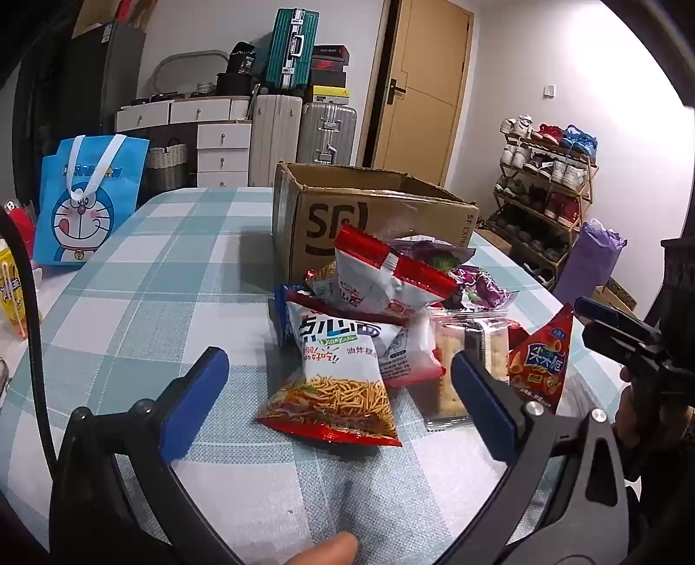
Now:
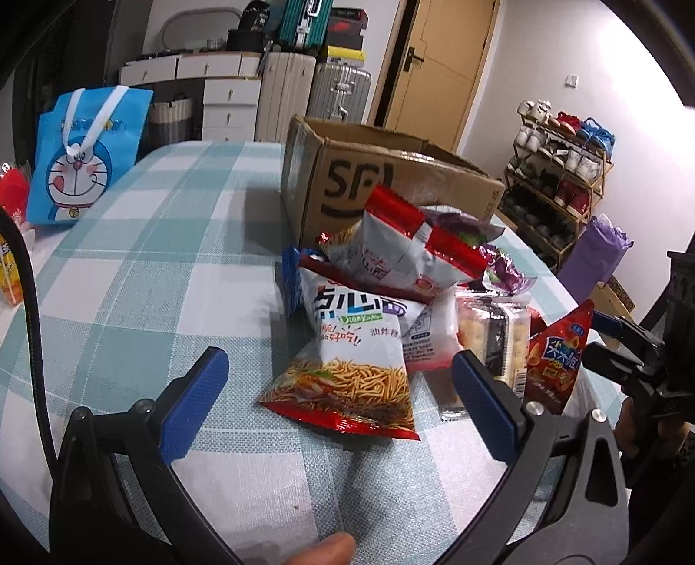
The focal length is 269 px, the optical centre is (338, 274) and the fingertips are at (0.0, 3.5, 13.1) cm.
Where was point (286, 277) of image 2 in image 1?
[278, 312]
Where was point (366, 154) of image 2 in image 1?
[341, 196]
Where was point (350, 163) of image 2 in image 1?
[327, 205]
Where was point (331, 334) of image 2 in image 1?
[313, 355]
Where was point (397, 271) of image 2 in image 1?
[370, 298]
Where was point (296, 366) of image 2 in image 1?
[286, 386]
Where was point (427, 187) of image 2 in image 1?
[400, 220]
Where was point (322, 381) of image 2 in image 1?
[307, 395]
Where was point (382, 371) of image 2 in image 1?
[360, 385]
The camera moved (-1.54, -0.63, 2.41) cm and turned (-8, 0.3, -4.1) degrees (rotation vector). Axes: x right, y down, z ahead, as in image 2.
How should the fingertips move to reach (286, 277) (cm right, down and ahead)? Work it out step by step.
Same point in image 1: (278, 312)
Lens distortion: too large to triangulate
Depth ≈ 22.6 cm
Right of the camera = (x − centre x) × depth / focal length = (286 − 338) × 22.6 / 269 = -4.4 cm
Down from the camera = (y − centre y) × depth / focal length = (277 − 274) × 22.6 / 269 = 0.3 cm
From the fingertips = (right, down, depth) − fingertips = (-4.4, 0.3, 22.6) − (0.0, 3.5, 13.1) = (-4.4, -3.2, 9.5) cm
Between the fingers? no
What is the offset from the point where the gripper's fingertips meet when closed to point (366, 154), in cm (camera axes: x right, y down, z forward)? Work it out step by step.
Same point in image 1: (341, 196)
Lens distortion: too large to triangulate
Depth ≈ 21.1 cm
Right of the camera ≈ 2.3 cm
Down from the camera ≈ -10.1 cm
From the fingertips = (right, down, depth) − fingertips = (2.3, -10.1, 21.1) − (0.0, 3.5, 13.1) = (2.3, -13.6, 8.0) cm
Between the fingers? no
